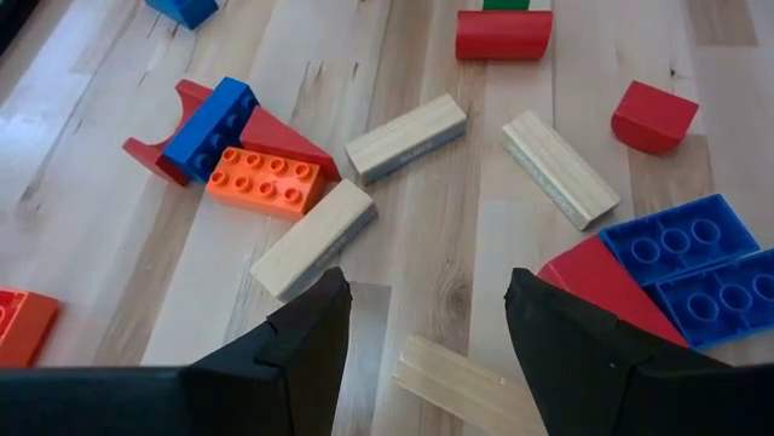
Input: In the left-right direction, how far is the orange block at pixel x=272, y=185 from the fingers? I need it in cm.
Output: left by 7.9
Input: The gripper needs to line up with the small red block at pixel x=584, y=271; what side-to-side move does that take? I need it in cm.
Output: right by 7.9
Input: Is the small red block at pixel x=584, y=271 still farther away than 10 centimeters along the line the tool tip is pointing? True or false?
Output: false
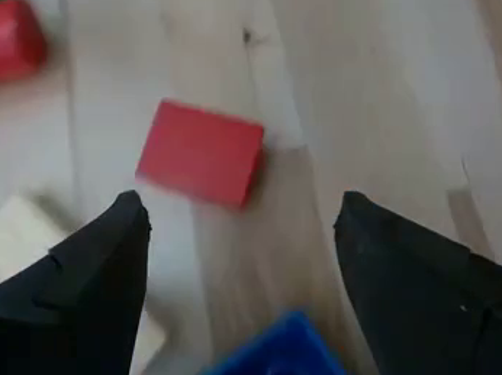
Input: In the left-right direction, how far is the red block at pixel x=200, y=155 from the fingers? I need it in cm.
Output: left by 0.9
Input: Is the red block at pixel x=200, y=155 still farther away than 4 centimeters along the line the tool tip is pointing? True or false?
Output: true
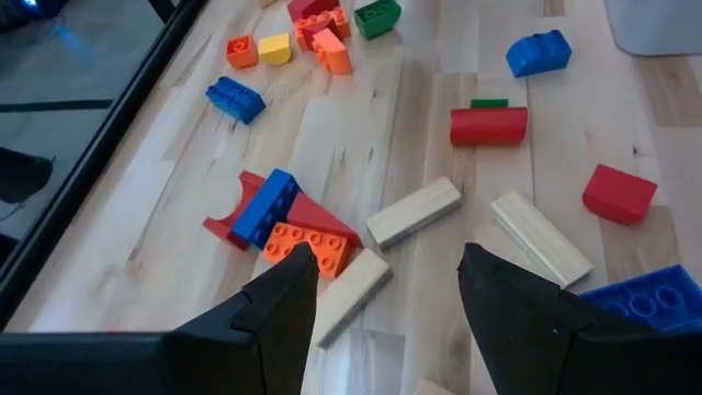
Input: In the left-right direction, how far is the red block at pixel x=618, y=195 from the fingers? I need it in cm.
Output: right by 17.3
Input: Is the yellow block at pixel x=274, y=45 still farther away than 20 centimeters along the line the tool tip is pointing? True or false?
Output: true
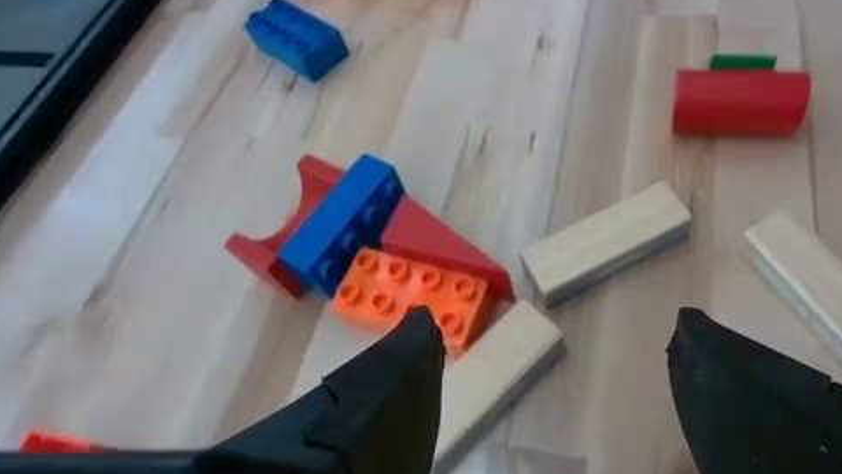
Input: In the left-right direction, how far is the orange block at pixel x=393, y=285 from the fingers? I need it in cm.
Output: left by 5.8
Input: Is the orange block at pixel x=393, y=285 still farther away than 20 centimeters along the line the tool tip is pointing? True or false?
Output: false
